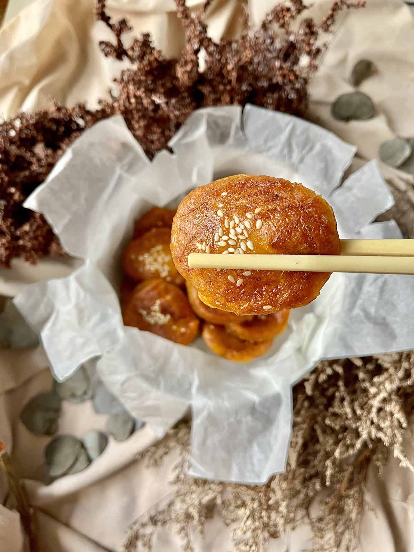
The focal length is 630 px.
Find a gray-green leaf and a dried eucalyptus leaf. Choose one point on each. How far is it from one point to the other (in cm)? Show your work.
Gray-green leaf: at (62, 455), depth ≈ 55.8 cm
Dried eucalyptus leaf: at (353, 107), depth ≈ 55.6 cm
Gap in the image plane ≈ 40.1 cm
Depth gap = 55.8 − 55.6 = 0.2 cm
Straight-line distance = √(gap in the image plane² + depth gap²) = √(40.1² + 0.2²) = 40.1 cm
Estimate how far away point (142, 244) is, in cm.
54.1
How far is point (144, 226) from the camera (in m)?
0.55
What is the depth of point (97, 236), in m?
0.53
